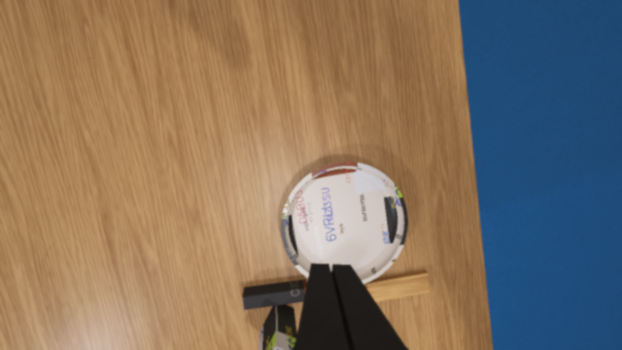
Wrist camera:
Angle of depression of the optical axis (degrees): 80°
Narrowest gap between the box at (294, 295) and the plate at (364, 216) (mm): 7 millimetres
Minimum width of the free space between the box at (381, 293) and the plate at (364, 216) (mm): 8 millimetres
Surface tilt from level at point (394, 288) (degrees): 0°
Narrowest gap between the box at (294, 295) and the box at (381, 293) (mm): 64 millimetres
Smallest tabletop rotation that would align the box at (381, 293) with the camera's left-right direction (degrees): 8°
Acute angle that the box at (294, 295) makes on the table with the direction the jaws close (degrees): 8°
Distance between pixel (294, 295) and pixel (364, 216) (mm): 109 millimetres
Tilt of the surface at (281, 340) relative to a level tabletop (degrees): 90°
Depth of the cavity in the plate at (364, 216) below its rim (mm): 13 millimetres
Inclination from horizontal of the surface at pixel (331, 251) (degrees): 0°
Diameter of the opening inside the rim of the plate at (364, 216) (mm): 124 millimetres
